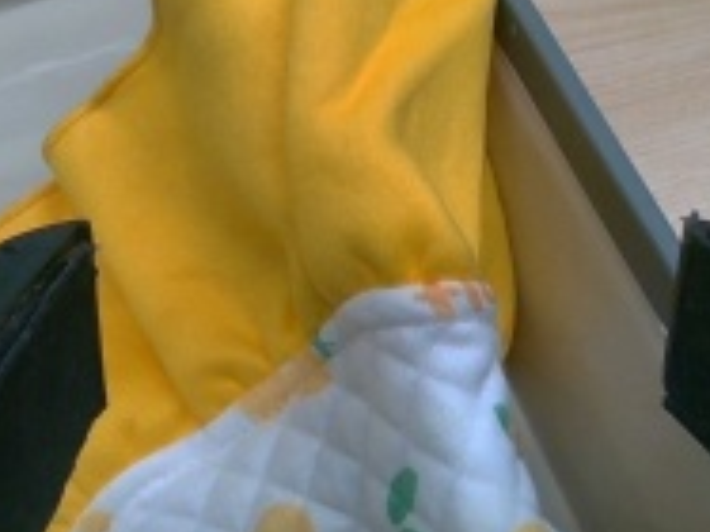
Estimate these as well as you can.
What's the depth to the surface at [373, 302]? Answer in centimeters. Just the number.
13.4
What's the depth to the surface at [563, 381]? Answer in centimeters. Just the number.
18.3
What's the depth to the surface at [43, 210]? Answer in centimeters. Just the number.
19.1
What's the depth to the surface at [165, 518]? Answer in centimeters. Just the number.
16.8
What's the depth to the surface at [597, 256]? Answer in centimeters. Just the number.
15.7
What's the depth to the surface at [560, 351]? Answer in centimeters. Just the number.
18.1
